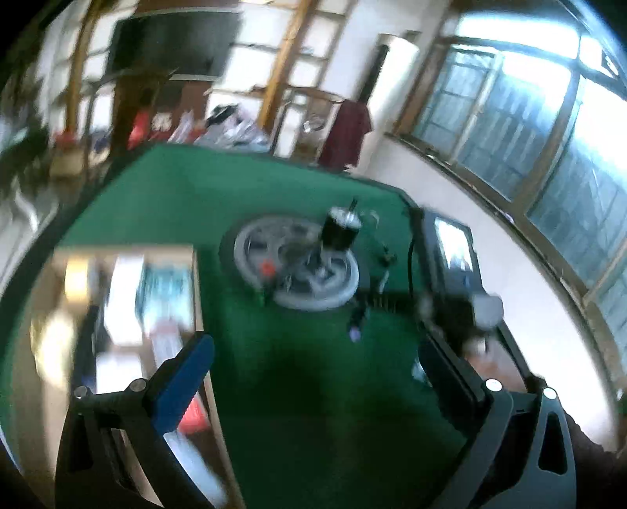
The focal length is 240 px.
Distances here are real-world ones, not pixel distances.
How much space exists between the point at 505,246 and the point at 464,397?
1.253 meters

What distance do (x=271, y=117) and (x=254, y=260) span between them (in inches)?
76.56

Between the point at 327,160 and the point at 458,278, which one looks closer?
the point at 458,278

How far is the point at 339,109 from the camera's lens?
107.2 cm

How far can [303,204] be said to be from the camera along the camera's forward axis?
483 millimetres

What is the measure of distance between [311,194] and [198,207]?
0.857ft

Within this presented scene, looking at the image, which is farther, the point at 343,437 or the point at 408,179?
the point at 408,179

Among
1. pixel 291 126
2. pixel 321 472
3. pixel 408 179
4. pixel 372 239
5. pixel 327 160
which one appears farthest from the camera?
pixel 291 126

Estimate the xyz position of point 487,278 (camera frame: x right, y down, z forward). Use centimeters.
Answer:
(89.1, 6.2, 101.0)

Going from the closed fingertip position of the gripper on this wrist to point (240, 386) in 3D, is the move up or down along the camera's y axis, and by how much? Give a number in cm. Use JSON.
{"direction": "down", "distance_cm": 7.6}

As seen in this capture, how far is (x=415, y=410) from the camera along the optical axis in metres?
0.222

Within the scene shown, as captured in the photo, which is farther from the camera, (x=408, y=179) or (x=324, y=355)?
(x=408, y=179)

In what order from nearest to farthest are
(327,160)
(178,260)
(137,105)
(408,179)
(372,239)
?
(178,260) < (372,239) < (137,105) < (327,160) < (408,179)

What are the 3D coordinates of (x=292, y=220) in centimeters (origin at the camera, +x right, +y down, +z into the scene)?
(-3.9, -8.0, 42.1)

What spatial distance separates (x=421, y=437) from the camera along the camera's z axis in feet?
0.648

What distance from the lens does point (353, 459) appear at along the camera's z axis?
0.169 metres

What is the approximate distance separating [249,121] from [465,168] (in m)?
1.552

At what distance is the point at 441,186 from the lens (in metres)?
1.339

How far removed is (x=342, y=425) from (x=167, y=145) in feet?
2.437

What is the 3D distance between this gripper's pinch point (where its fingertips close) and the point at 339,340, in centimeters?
15.2

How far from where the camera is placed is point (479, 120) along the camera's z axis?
113.6 centimetres

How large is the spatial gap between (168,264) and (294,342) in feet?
0.545

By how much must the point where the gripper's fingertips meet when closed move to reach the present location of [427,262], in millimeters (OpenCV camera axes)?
(94, -37, 54)

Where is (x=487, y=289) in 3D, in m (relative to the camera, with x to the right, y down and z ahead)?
(0.887, 0.121, 1.005)

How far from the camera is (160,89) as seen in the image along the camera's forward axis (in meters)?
1.328

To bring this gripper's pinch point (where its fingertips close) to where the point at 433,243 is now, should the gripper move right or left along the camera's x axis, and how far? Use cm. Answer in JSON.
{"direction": "right", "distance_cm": 10.0}

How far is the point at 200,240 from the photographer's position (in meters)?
0.314
